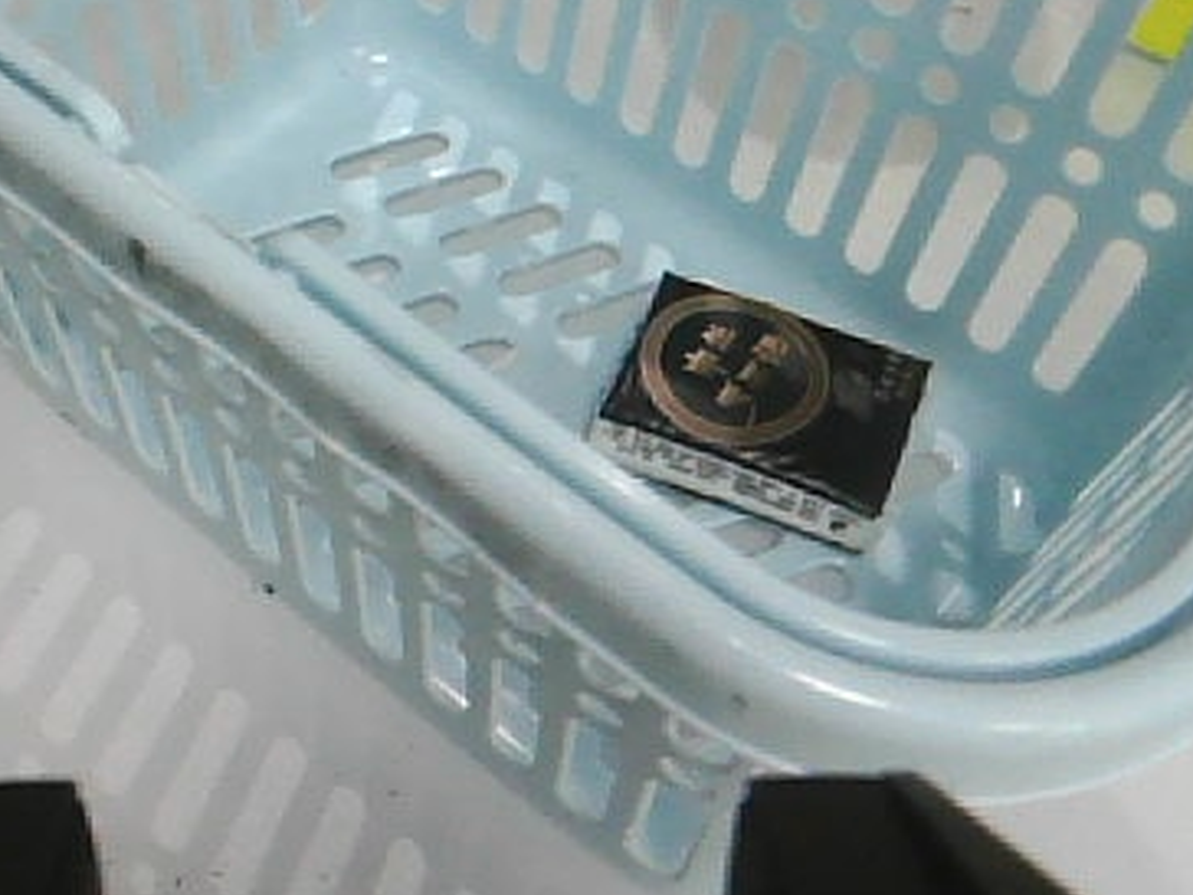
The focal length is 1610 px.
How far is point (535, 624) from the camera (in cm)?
29.3
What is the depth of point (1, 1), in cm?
38.9
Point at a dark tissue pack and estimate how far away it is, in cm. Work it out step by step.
Location: (755, 404)
Edges: (625, 361), (900, 458)
Span in pixels = √((900 - 625)² + (458 - 361)²) = 292 px
Real span ≈ 7.2 cm
Distance = focal length × real span / span in pixels = 1610 × 7.2 / 292 = 39.7 cm
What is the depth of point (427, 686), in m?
0.37
